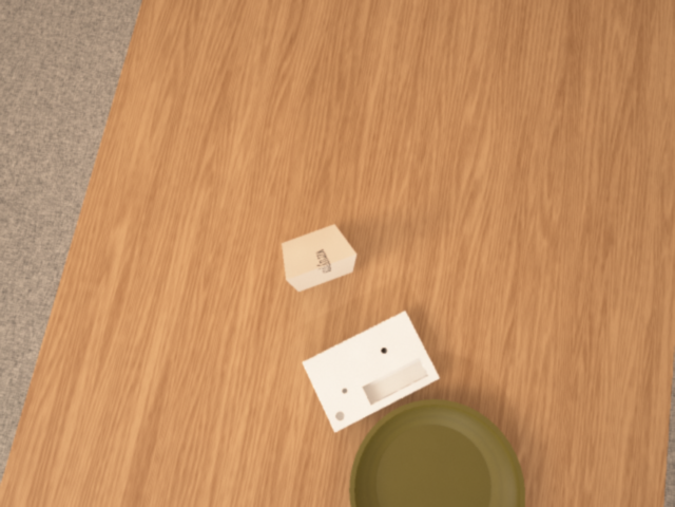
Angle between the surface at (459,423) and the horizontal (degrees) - 30 deg
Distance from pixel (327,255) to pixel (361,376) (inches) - 4 inches
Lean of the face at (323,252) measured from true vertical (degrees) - 26 deg
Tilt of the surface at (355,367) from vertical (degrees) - 90 deg
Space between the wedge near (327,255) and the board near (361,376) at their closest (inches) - 2 inches
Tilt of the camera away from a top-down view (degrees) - 10 deg
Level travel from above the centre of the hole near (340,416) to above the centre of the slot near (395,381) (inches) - 2 inches
